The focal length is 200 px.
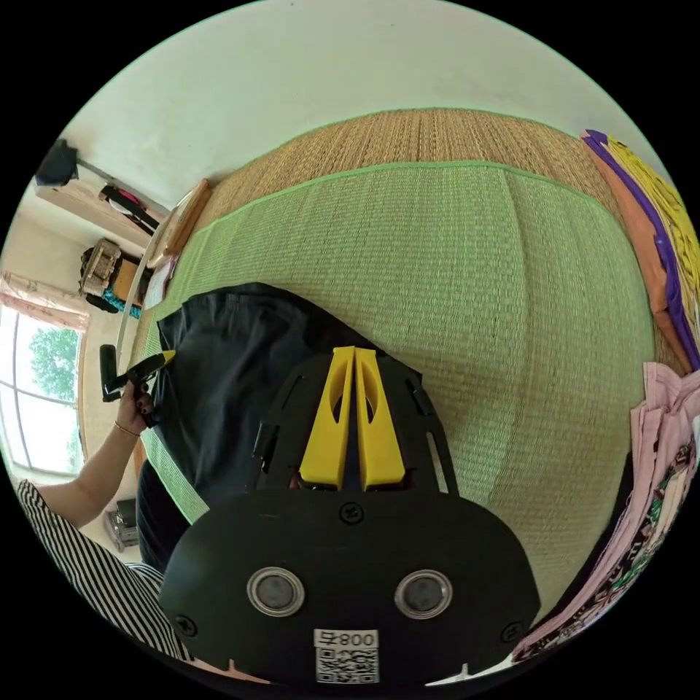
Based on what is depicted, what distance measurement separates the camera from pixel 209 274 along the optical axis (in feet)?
1.269

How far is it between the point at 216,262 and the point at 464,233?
0.491m

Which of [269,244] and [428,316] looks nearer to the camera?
[428,316]

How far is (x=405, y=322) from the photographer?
202mm

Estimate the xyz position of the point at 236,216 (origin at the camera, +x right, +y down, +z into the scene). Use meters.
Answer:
(-0.293, -0.349, 0.386)

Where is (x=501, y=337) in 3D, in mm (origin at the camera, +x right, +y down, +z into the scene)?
(135, -18, 159)

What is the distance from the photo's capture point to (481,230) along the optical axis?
17.7cm

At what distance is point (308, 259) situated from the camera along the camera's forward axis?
26.7 cm

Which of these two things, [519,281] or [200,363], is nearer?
[519,281]

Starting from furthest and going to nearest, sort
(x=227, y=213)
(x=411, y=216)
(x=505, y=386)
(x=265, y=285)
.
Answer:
(x=227, y=213)
(x=265, y=285)
(x=411, y=216)
(x=505, y=386)

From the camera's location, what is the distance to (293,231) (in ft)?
0.954

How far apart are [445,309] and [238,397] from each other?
295 mm

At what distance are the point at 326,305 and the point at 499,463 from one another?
0.250 m

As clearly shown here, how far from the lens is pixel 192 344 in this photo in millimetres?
352

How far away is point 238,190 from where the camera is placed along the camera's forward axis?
0.427 m

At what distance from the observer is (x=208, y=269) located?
395 mm

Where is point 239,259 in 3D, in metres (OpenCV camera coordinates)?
(-0.227, -0.192, 0.341)

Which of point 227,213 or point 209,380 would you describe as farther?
point 227,213

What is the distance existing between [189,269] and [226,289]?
32.9cm

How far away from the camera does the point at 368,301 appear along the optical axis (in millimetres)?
222

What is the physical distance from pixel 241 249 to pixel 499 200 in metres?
0.444

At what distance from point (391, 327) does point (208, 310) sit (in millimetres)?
351

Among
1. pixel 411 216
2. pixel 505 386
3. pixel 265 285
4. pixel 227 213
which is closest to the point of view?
pixel 505 386
